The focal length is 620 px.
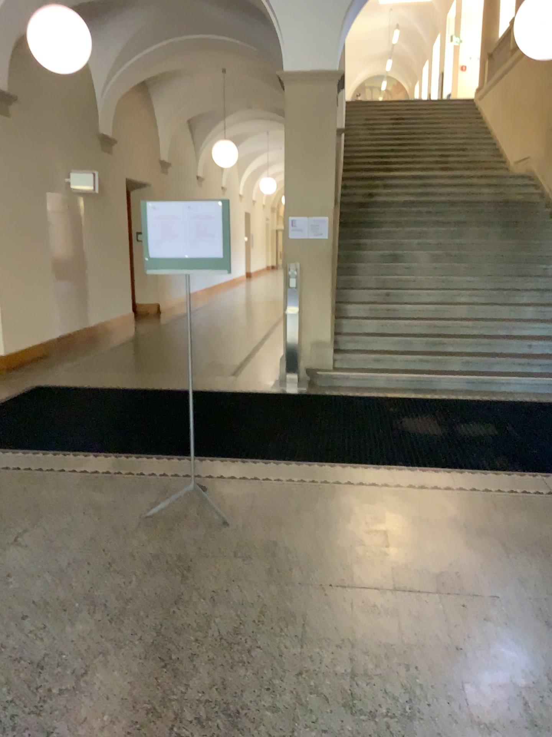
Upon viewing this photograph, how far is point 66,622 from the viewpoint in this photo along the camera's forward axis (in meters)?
2.57

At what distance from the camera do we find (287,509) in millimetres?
3658

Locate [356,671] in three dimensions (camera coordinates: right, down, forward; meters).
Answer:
(0.31, 1.16, 2.31)

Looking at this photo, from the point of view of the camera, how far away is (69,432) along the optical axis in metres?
4.85

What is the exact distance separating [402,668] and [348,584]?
22.8 inches

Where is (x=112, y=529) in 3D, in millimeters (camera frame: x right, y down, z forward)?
(-897, 932, 3391)

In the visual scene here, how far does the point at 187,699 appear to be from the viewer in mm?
2162

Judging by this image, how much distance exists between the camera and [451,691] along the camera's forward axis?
7.24ft

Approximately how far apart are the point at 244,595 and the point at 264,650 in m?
0.38

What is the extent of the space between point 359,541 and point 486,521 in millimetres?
777

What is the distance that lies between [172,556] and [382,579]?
3.44ft

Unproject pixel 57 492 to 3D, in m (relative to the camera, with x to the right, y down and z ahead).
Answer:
(-1.37, 0.83, 3.88)

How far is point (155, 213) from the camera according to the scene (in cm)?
335

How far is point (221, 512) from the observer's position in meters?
3.61

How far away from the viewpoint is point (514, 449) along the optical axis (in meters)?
4.59

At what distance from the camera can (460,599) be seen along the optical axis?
274 centimetres

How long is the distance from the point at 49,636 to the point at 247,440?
241 cm
